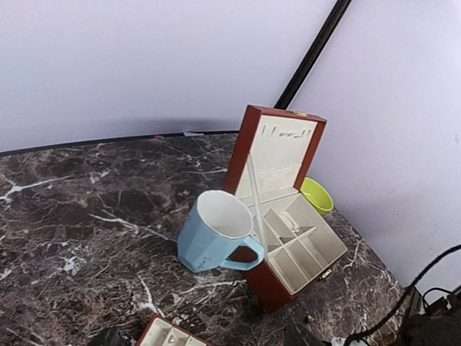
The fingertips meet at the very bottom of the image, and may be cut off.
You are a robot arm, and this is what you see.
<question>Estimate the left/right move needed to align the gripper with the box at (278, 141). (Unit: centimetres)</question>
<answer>13.6 centimetres right</answer>
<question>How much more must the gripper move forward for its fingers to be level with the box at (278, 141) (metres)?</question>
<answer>approx. 0.398 metres</answer>
